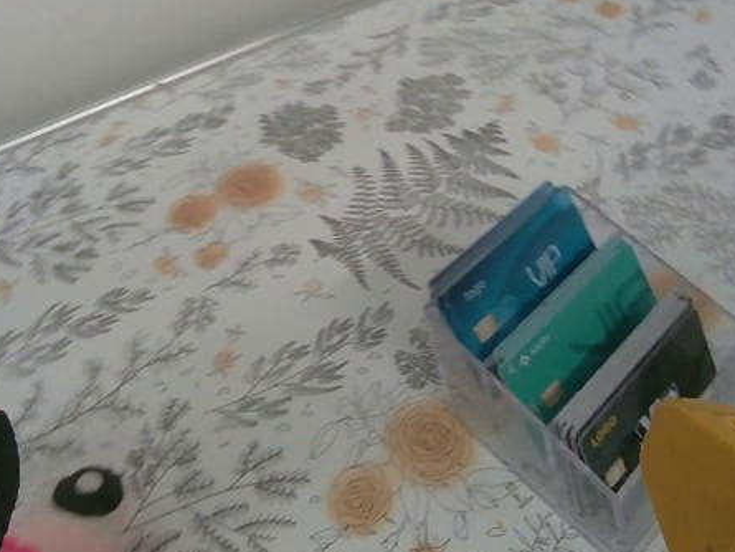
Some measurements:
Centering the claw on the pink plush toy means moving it 4 inches left and 5 inches down.
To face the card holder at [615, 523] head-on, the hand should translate 5 inches right and 6 inches down.
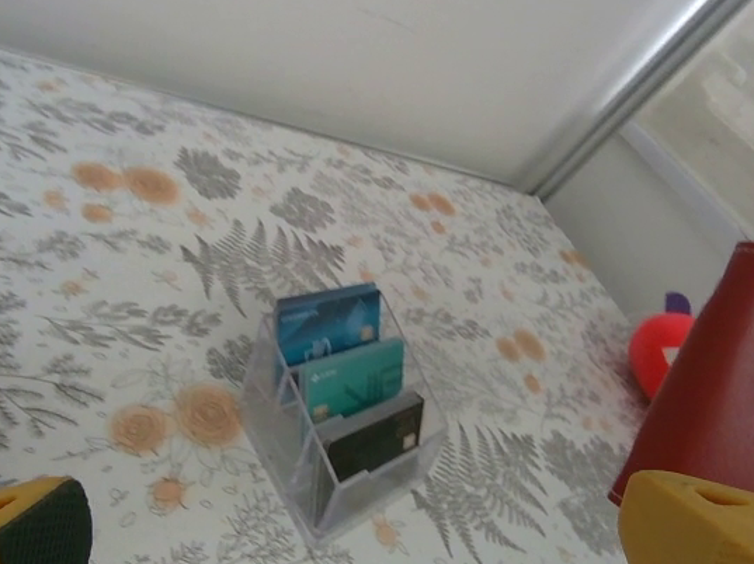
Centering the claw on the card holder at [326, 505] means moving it 0 inches left and 6 inches down.
